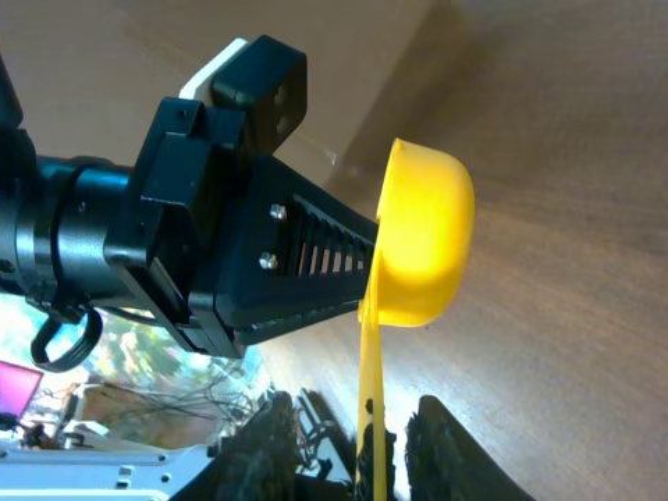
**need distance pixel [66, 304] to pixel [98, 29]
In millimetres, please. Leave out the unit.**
727

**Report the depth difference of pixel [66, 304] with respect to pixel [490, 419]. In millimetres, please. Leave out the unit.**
-204

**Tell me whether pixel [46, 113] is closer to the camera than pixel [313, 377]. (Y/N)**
N.

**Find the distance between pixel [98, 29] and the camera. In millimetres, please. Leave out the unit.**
739

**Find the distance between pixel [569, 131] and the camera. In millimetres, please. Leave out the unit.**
454

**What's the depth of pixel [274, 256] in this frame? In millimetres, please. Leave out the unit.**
168

